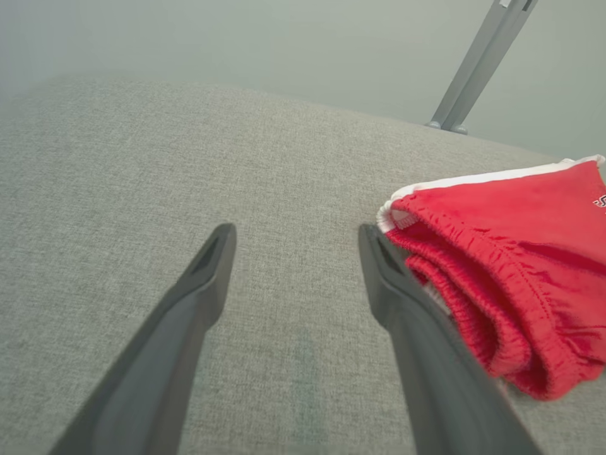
When pixel (545, 324) and pixel (588, 136) are compared by camera distance, the farther is pixel (588, 136).
From the viewpoint of this photo, pixel (166, 349) is 63 millimetres away.
The estimated depth of pixel (431, 24) from the camera is 515 millimetres.
In camera coordinates, pixel (563, 272) has a depth of 166 millimetres.
In this image, the depth of pixel (103, 166) is roughly 207 millimetres.
Judging by eye, pixel (95, 124) is 237 millimetres from the camera.
